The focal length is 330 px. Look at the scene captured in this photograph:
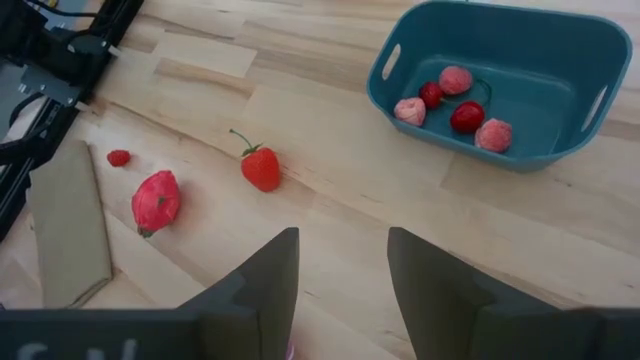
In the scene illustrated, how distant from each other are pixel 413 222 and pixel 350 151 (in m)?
0.091

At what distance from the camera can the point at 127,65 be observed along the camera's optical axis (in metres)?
0.523

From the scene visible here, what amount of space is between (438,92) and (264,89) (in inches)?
7.97

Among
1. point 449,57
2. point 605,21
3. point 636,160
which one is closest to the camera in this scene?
point 605,21

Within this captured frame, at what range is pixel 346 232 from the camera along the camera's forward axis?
0.965ft

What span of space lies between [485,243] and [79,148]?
55.8 cm

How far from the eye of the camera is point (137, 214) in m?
0.349

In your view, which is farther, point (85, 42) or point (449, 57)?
point (85, 42)

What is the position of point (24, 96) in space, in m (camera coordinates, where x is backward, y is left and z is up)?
(-0.623, 0.568, 0.167)

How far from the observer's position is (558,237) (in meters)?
0.230

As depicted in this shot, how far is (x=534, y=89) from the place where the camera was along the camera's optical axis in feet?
0.863

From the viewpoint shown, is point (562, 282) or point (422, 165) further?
point (422, 165)

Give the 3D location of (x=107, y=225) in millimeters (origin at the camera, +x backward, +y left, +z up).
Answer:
(-428, 279, -57)

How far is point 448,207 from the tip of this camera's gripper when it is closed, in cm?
18.4

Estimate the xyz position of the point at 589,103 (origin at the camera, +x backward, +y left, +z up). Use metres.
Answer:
(-0.229, -0.194, 0.056)

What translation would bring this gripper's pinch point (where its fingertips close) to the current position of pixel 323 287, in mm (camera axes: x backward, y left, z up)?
(-178, 5, -74)

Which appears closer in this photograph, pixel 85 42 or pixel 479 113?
pixel 479 113

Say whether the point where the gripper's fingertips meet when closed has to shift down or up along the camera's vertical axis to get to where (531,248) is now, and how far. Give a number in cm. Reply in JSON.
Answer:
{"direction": "down", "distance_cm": 3.0}

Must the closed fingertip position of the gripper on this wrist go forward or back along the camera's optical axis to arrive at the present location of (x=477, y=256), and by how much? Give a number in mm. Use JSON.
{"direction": "forward", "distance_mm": 138}

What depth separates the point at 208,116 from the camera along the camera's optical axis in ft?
1.351

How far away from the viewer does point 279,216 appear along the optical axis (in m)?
0.326

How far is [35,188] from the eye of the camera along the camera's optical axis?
1.616 ft

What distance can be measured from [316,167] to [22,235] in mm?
501

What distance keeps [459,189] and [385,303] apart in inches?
4.38

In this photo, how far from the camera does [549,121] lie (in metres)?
0.252

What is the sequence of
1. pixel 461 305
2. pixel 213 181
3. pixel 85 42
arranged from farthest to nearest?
pixel 85 42 > pixel 213 181 > pixel 461 305

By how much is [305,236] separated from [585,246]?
0.707 feet
